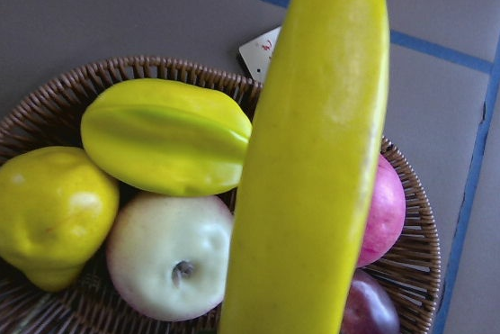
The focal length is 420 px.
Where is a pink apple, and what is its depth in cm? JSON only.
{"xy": [169, 241], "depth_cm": 22.2}
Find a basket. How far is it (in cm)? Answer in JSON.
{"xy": [5, 309], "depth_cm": 25.3}
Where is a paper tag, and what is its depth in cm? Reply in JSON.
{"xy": [255, 52], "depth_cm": 30.7}
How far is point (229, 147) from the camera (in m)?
0.238
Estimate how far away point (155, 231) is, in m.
0.222
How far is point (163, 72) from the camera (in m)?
0.263
